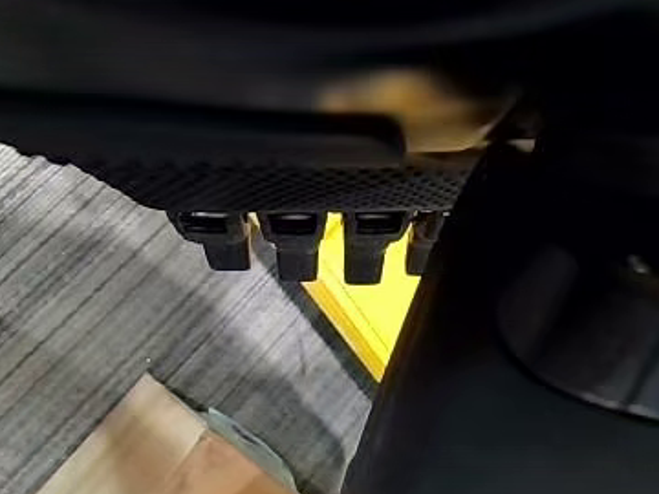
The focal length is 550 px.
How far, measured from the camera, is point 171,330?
23.58 inches

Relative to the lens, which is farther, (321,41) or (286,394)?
(286,394)

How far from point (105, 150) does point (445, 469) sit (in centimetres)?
5.5

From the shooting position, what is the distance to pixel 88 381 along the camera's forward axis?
0.564 meters

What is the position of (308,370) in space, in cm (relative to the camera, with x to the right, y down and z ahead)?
(-2.7, 15.7, 68.7)

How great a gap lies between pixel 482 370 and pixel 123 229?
562 mm

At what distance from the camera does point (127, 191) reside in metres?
0.091

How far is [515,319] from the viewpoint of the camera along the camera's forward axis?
60mm

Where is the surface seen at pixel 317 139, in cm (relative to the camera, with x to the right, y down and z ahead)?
(-0.1, -1.1, 6.3)

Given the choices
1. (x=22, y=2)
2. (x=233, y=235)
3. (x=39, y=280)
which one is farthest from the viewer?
(x=39, y=280)

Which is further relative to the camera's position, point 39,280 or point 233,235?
point 39,280

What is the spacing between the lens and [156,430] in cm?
47.0

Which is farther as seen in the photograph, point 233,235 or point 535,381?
point 233,235

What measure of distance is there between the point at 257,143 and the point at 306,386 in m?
0.653

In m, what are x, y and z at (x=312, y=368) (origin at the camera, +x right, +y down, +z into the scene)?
(-0.022, 0.156, 0.691)

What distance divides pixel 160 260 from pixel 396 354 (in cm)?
55.0

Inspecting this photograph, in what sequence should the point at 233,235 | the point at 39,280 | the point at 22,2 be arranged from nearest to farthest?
the point at 22,2 < the point at 233,235 < the point at 39,280

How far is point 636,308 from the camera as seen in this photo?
56mm

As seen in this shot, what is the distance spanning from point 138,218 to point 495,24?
0.573 metres

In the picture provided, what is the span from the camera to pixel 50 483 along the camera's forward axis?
520 millimetres

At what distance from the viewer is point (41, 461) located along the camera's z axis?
0.545m

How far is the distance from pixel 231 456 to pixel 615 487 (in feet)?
1.352

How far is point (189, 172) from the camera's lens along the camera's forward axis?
0.284 feet
